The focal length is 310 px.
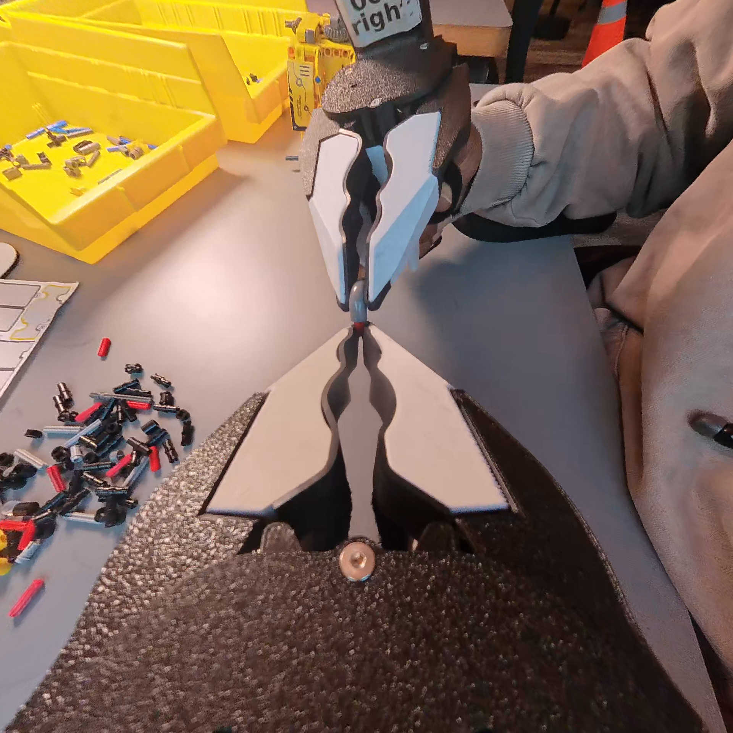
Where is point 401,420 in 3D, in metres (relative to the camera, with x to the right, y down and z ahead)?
(0.010, 0.015, 0.087)

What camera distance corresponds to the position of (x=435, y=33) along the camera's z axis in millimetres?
451

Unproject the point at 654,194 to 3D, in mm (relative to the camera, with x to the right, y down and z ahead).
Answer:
(257, -154, 274)

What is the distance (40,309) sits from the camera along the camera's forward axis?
25.8 centimetres

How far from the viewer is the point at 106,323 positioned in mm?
252

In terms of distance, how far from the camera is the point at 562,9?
2748mm

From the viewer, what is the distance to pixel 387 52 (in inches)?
6.76

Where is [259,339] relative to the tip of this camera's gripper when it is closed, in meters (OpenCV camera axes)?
(-0.085, -0.007, 0.092)

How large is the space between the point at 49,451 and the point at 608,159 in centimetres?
46.4

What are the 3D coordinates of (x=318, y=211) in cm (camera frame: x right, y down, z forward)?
(-2.3, -7.5, 14.9)

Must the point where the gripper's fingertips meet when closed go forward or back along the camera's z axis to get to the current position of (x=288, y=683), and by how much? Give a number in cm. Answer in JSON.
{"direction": "back", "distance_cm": 11.3}

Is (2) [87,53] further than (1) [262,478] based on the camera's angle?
Yes

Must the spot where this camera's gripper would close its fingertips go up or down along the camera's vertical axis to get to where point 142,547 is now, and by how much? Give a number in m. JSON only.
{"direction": "down", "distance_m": 0.048}

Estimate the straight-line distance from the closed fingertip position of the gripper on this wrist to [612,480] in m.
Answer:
0.180

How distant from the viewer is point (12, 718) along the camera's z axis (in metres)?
0.140

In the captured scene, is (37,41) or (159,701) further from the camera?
(37,41)

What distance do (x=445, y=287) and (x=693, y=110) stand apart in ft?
0.695

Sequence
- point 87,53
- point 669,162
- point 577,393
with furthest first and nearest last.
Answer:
point 87,53, point 669,162, point 577,393

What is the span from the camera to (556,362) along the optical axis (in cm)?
23.5

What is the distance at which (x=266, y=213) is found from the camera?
0.327 meters

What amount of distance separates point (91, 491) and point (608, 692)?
25.0 centimetres

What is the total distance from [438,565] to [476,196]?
274 millimetres

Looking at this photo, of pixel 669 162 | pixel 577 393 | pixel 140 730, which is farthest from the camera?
pixel 669 162

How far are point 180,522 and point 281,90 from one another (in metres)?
0.508

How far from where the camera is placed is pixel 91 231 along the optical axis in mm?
258

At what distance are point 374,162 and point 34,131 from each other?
1.685 feet
